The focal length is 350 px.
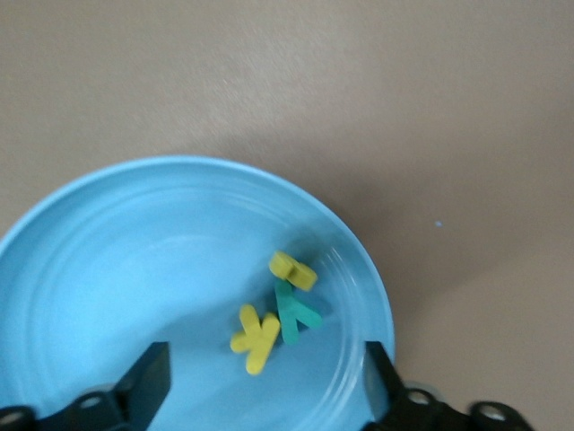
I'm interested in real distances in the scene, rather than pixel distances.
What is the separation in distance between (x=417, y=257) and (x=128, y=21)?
18.9 cm

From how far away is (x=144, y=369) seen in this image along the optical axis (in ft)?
0.415

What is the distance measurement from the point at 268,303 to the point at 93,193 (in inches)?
3.93

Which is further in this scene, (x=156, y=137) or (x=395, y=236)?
(x=395, y=236)

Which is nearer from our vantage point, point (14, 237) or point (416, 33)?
point (14, 237)

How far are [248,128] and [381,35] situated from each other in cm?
8.1

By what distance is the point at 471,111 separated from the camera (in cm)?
18.3

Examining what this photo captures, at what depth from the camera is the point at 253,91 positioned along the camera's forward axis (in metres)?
0.172

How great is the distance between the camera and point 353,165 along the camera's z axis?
182 mm

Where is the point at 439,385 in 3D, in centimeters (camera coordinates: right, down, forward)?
(9.1, 10.1, 20.9)

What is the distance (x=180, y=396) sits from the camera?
0.615 ft

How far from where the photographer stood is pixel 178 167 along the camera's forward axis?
0.510 ft

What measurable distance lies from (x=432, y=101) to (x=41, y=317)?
0.227 m

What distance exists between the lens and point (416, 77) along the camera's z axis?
17.8 centimetres

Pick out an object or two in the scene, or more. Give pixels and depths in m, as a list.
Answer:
- blue plate [108,270]: 0.173 m

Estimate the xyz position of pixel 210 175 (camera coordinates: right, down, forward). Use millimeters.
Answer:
(-37, -20, 160)

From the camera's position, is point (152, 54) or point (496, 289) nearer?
point (152, 54)

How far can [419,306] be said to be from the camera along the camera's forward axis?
19.9 centimetres
